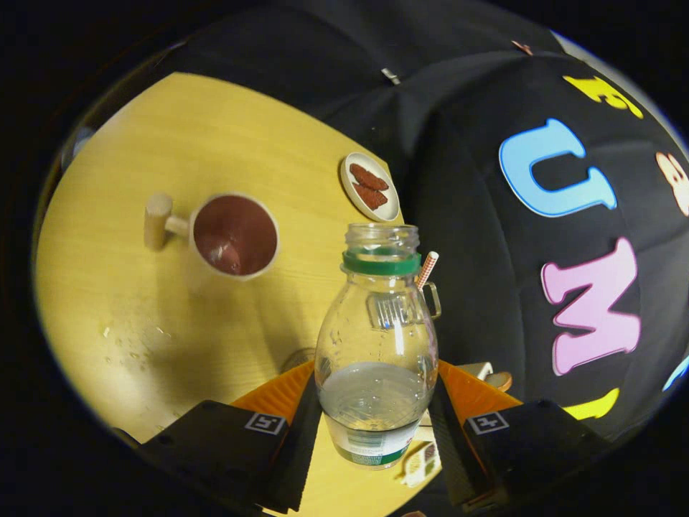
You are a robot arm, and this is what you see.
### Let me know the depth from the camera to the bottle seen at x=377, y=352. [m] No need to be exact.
~0.09 m.

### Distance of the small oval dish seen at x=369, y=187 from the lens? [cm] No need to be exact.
~55 cm.

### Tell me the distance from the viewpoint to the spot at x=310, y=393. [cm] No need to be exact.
~10 cm.

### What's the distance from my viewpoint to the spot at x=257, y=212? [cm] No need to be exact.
~20 cm.

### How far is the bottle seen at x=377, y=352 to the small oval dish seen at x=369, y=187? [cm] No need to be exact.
~53 cm.

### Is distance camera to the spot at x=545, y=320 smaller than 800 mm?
Yes.

